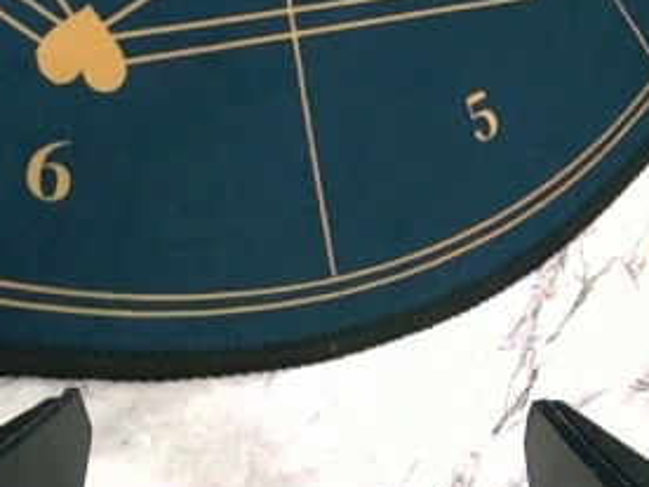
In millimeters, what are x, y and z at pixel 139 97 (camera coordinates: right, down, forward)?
(-51, -40, 260)

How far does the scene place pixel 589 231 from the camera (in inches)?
13.89

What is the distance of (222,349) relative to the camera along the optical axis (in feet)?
0.89

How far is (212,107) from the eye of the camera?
0.27m

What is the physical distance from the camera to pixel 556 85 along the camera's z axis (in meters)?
0.34

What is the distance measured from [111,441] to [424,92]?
149 millimetres

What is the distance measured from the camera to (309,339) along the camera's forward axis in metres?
0.29

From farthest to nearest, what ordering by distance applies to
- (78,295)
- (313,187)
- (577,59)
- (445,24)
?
(577,59), (445,24), (313,187), (78,295)

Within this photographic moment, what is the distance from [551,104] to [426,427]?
4.91 inches

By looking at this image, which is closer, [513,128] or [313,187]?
[313,187]

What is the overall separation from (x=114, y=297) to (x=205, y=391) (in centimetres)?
4.1

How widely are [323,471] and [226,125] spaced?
0.11m

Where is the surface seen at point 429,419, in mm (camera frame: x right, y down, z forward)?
(36, 61, 315)

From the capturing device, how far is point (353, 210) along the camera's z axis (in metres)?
0.29

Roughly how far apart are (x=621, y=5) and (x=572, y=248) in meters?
0.09

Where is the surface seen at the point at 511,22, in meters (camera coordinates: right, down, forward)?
(0.066, -0.077, 0.327)

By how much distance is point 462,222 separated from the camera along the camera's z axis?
316mm

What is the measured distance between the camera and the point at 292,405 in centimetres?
28.8

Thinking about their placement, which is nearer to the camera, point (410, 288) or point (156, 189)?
point (156, 189)

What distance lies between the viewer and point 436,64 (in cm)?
31.1

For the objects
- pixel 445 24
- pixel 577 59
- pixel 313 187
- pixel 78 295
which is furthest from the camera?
pixel 577 59

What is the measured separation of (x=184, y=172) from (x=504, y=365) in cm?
13.9

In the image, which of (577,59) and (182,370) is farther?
(577,59)
